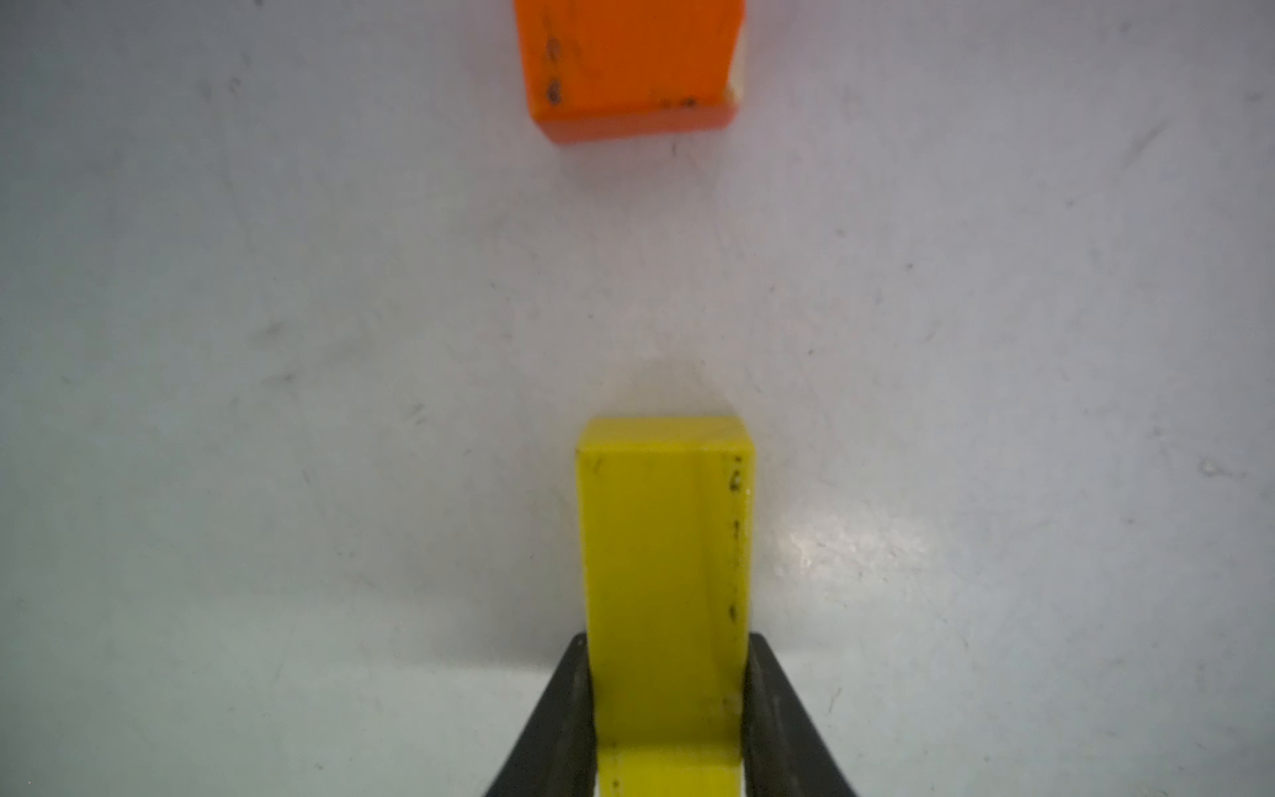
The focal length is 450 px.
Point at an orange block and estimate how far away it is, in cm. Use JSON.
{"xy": [628, 62], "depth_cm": 5.3}
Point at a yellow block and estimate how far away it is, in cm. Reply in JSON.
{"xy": [663, 552], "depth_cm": 7.4}
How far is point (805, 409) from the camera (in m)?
0.081
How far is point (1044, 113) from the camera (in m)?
0.068
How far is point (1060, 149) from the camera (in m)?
0.069
